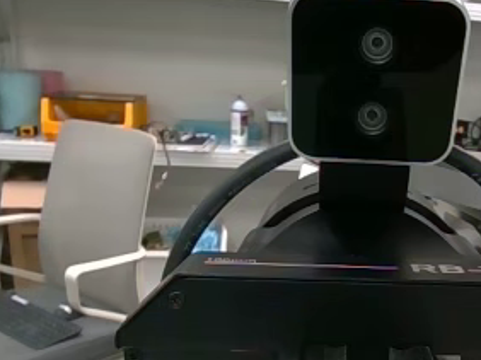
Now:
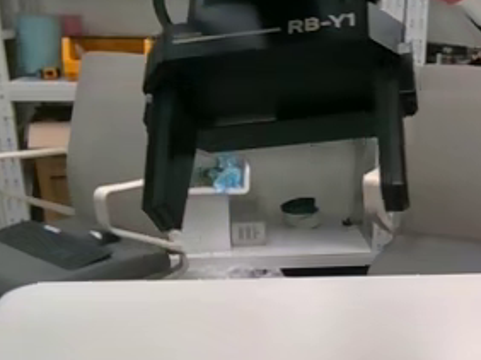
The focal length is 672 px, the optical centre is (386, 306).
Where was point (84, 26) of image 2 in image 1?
[64, 83]
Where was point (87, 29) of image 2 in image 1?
[68, 87]
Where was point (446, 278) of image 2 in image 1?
out of view
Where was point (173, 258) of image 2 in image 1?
hidden
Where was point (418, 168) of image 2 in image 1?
hidden
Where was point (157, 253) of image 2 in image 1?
hidden
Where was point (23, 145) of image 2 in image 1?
out of view
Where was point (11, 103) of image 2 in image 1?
out of view
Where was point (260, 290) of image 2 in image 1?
out of view
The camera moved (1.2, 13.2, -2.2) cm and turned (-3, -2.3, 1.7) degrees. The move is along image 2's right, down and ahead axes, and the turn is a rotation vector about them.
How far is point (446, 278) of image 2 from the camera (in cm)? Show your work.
Match in image 1: out of view, so can't triangulate
Depth ≈ 102.3 cm
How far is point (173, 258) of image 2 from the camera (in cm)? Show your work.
Match in image 1: hidden, so can't triangulate
Depth ≈ 189.1 cm
